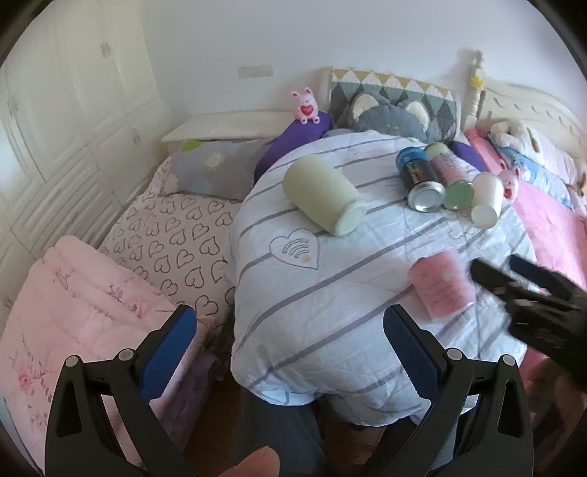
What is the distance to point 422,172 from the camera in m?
0.291

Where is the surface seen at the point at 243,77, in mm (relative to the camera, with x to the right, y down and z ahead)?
(-300, -1071, 1175)

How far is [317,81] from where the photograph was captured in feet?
3.545

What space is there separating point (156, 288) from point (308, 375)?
570mm

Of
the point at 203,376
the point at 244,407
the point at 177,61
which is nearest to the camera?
the point at 244,407

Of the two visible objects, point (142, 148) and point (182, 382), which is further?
point (142, 148)

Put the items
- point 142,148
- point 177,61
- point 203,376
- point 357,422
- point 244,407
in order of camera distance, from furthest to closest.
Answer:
point 142,148, point 177,61, point 203,376, point 244,407, point 357,422

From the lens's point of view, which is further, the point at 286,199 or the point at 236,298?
the point at 286,199

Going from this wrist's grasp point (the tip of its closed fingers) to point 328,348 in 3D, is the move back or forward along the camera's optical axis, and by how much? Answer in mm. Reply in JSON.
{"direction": "forward", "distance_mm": 78}

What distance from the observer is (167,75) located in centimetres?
123.1

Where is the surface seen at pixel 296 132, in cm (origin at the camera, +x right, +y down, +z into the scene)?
(3.1, -43.5, 82.9)

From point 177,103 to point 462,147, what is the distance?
1.972m

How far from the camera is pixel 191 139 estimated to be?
1.214 metres

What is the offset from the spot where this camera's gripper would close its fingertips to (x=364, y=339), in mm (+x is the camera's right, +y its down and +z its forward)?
(77, 66, 76)

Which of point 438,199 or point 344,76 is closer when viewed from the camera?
point 438,199

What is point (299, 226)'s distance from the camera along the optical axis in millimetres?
312

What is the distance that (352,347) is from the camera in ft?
0.671

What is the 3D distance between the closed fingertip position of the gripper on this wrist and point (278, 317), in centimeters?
11.8

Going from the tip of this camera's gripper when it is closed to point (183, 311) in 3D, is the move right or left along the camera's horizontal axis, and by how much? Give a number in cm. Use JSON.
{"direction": "left", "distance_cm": 4.9}

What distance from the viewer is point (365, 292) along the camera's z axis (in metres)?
0.241

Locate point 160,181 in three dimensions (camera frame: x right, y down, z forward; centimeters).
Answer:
(-79.3, -36.7, 119.6)

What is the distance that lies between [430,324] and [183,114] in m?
2.018

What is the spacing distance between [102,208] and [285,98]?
1.504 meters

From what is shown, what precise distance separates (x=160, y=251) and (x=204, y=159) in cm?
50.8

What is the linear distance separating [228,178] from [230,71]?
857mm

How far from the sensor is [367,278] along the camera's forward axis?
0.251m

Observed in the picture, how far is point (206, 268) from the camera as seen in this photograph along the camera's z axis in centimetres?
80.0
